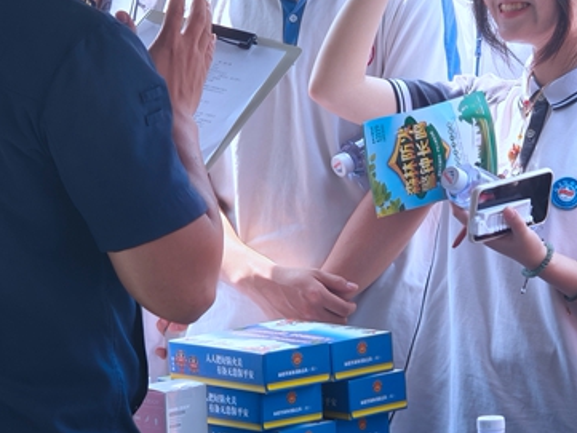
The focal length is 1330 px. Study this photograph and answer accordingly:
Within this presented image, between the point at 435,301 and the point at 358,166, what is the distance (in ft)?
0.98

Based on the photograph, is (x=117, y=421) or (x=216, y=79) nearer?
(x=117, y=421)

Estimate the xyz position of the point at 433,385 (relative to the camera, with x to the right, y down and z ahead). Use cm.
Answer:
(27, 31, 245)

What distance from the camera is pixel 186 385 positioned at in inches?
83.3

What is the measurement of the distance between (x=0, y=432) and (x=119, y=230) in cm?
29

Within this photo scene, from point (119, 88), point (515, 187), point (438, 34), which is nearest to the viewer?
point (119, 88)

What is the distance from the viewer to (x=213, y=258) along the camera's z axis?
66.5 inches

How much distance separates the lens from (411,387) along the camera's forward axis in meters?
2.49

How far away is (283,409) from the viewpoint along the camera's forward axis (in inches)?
84.5

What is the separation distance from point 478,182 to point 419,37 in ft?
1.99

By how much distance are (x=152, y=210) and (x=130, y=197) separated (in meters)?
0.03

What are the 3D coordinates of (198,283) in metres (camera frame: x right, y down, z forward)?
(-0.11, 0.08, 1.69)

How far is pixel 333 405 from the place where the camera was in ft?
7.32

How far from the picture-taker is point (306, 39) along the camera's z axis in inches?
108

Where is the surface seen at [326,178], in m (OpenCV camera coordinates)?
(0.08, -0.08, 2.69)

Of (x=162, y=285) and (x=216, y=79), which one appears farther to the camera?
(x=216, y=79)

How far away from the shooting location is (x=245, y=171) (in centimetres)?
276

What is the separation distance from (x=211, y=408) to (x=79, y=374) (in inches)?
22.3

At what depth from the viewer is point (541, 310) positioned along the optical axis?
2.30 m

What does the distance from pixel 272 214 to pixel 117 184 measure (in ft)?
3.75

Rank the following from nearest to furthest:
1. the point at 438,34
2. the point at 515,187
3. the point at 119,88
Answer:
the point at 119,88 → the point at 515,187 → the point at 438,34

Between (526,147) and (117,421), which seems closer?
(117,421)

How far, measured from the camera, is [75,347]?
1675 mm
